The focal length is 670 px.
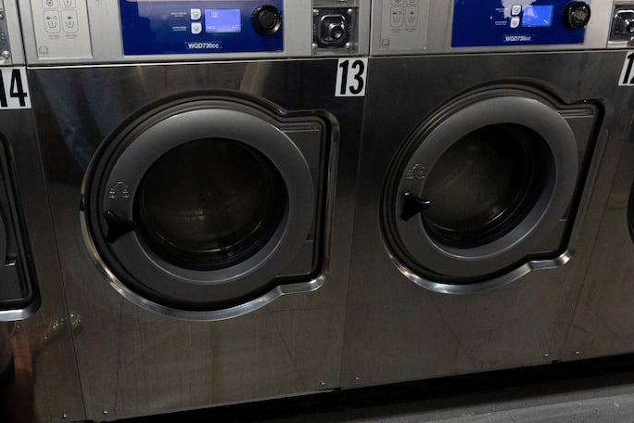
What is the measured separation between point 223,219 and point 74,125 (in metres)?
0.40

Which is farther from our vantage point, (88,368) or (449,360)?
(449,360)

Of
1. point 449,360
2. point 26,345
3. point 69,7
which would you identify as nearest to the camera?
point 69,7

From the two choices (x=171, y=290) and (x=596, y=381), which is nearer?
(x=171, y=290)

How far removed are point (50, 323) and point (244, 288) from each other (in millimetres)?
414

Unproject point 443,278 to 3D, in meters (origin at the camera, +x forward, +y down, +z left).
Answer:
(1.62, 0.17, -0.29)

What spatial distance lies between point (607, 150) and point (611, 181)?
0.27ft

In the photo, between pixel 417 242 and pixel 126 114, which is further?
pixel 417 242

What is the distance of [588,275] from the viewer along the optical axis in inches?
68.3

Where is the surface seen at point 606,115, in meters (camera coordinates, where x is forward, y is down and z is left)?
(1.55, -0.20, -0.62)

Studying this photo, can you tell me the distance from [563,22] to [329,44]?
0.49 m

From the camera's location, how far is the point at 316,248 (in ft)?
4.87

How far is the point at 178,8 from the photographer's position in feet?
3.87

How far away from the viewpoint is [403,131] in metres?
1.41

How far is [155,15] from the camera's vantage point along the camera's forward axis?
117 cm

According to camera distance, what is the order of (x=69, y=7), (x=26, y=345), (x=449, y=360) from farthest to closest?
1. (x=449, y=360)
2. (x=26, y=345)
3. (x=69, y=7)

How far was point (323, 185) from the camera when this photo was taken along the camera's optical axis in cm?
142

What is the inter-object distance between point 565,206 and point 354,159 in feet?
1.78

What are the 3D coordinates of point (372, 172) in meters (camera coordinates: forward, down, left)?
(1.43, -0.08, -0.11)

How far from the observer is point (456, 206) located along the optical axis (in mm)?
1655

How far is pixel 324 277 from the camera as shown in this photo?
151 cm

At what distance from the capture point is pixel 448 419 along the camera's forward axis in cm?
175

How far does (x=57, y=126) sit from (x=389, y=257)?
2.50 feet
